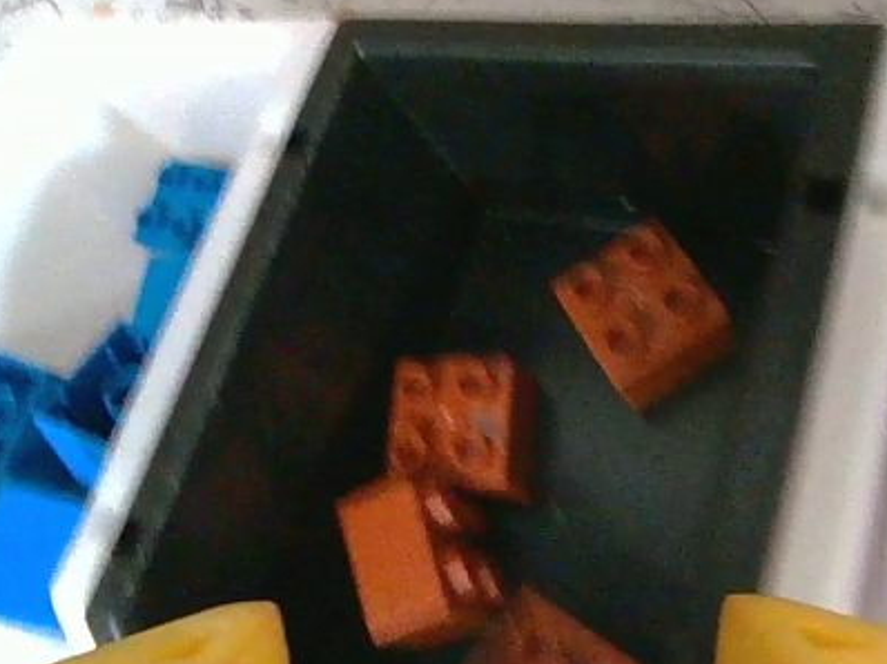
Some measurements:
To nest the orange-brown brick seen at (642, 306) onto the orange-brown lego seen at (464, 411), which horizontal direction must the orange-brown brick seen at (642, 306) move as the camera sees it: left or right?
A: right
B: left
B
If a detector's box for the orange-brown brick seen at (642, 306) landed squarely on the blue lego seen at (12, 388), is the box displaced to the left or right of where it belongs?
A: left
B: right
A
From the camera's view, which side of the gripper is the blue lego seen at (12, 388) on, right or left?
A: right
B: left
B
